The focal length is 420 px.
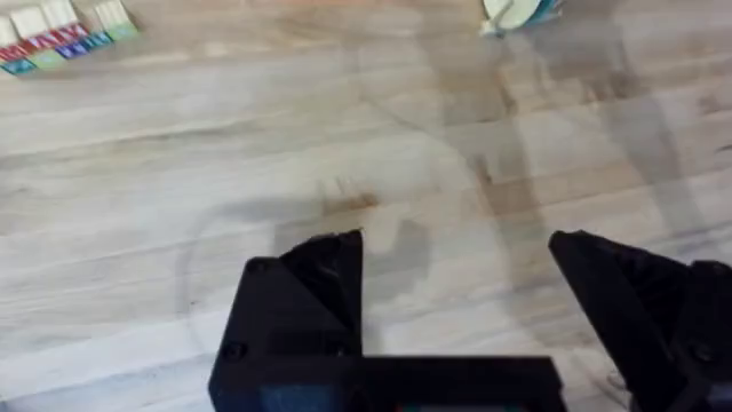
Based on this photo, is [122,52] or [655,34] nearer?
[122,52]

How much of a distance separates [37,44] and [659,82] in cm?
83.5

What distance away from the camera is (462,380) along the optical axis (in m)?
0.11

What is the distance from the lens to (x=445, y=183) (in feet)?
1.87

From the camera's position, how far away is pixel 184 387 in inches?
19.59

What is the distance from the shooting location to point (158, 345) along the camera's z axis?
0.50 m

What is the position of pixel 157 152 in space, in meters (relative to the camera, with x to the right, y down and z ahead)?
(-0.254, -0.071, 0.514)

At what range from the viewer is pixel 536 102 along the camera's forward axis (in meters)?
0.60

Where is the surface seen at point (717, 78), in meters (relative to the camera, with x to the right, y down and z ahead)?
(0.560, -0.208, 0.657)

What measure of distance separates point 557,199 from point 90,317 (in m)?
0.62

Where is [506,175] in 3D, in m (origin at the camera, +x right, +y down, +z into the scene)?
(0.202, -0.049, 0.586)

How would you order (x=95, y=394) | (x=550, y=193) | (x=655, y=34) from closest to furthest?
(x=95, y=394)
(x=550, y=193)
(x=655, y=34)

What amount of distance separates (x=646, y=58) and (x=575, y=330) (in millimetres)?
427

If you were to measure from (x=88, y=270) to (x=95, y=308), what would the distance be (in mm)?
45

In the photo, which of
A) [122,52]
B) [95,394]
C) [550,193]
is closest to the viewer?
[95,394]

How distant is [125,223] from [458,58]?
0.49 metres

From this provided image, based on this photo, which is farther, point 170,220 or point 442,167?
point 442,167

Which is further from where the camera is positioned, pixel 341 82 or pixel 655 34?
pixel 655 34

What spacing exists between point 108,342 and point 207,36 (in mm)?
395

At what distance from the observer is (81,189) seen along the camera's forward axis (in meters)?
0.50

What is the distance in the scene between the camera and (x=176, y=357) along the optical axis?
1.636 feet

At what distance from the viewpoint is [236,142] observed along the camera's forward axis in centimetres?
53.1

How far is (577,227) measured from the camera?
597 mm
